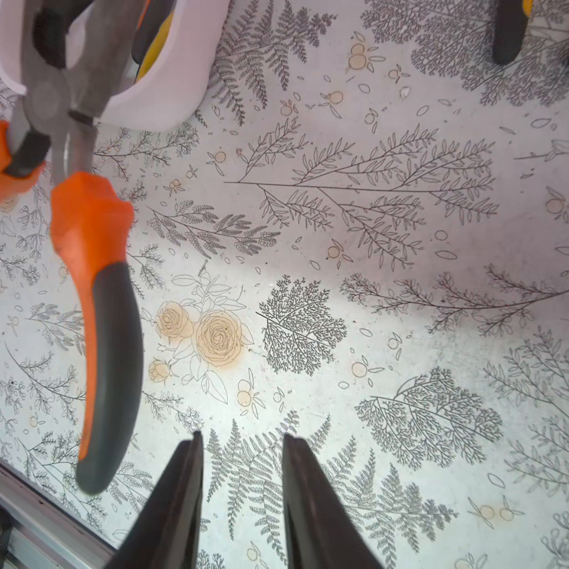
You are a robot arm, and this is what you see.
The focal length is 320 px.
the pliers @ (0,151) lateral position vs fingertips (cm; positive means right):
-6.9
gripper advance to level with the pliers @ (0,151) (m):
0.033
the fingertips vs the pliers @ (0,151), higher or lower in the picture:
lower
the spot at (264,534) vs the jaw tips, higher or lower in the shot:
lower
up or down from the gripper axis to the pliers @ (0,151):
up
